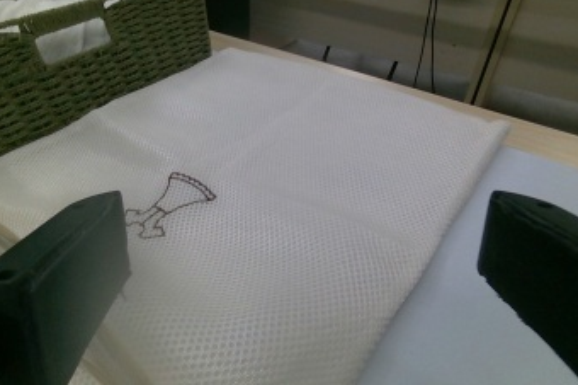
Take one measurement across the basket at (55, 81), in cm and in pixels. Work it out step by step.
True size ≈ 11.3 cm
Opposite edges: (38, 14), (66, 123)
Size in the image = √((66 − 38)² + (123 − 14)²) = 113 px
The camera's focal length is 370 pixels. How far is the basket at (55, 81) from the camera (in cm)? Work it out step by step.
Depth = focal length × true size ÷ size in the image = 370 × 11.3 ÷ 113 = 37.0 cm
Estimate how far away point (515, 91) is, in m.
1.336
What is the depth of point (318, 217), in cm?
29.1
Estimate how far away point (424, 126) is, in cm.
37.7
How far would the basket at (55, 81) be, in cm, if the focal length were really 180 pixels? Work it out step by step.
Depth = focal length × true size ÷ size in the image = 180 × 11.3 ÷ 113 = 18.0 cm
